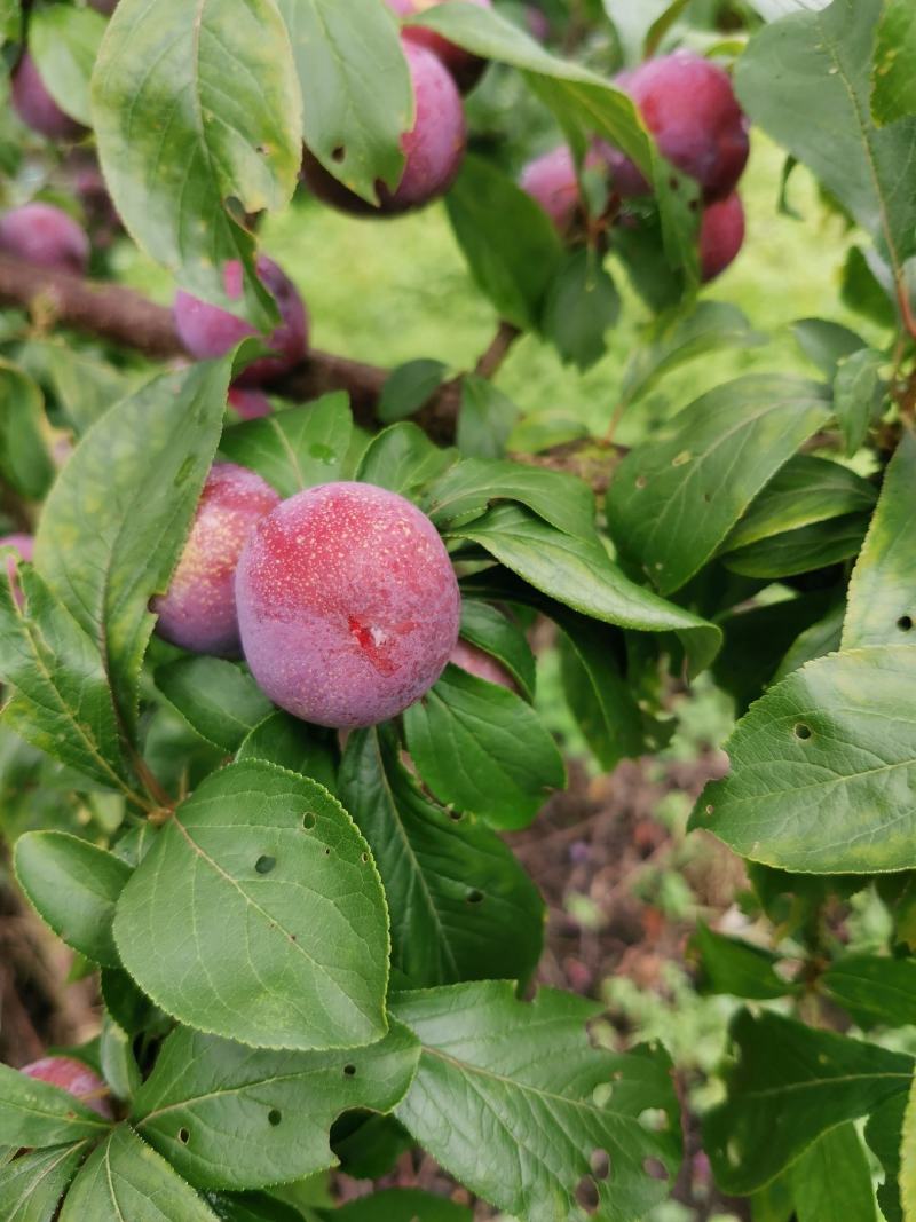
Prompt: Is the unripe plum at <346, 605> more than 7.1 centimetres wide, edge to edge?
Options: No | Yes
Response: No

